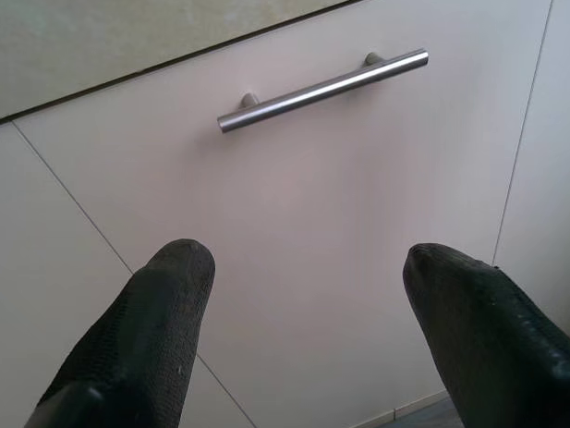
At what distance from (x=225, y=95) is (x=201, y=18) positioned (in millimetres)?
48

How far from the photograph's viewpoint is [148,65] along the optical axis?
0.221m

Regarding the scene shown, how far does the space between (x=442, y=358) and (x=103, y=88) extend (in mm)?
227

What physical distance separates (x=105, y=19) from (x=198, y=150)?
93mm

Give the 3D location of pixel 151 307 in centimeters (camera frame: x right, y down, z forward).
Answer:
(-2.4, 1.7, 6.7)

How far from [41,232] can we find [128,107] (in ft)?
0.390

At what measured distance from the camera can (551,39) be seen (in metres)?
0.288

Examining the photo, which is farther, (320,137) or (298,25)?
(320,137)

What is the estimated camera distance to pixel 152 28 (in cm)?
20.9

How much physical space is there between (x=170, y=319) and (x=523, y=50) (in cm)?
33.1

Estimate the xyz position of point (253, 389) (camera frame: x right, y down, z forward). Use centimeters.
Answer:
(-4.2, 23.3, 49.8)

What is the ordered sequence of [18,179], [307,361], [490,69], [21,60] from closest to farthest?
[21,60]
[18,179]
[490,69]
[307,361]

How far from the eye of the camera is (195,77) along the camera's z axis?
9.19 inches

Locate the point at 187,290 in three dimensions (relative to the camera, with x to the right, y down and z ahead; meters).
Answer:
(-0.021, 0.016, 0.081)

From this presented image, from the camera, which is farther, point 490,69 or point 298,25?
point 490,69

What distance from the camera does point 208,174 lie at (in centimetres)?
27.7

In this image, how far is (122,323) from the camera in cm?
6.3

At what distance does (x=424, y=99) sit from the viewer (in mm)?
289

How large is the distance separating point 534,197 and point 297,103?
313 millimetres

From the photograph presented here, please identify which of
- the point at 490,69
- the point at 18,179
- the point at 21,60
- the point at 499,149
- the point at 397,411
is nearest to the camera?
the point at 21,60

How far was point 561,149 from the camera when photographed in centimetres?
36.5

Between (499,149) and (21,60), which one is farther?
(499,149)

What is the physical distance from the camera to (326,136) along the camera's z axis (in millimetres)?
285
